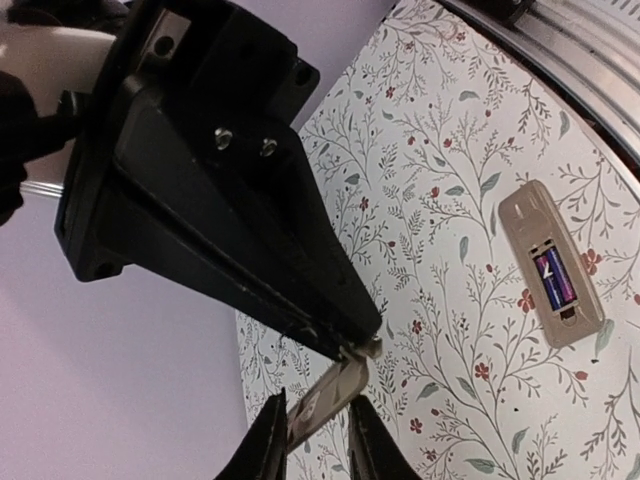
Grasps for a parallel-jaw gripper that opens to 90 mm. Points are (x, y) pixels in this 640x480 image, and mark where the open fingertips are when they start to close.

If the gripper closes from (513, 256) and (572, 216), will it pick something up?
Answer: Yes

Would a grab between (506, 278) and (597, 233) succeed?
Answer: Yes

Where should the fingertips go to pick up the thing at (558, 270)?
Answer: [[517, 282], [589, 239]]

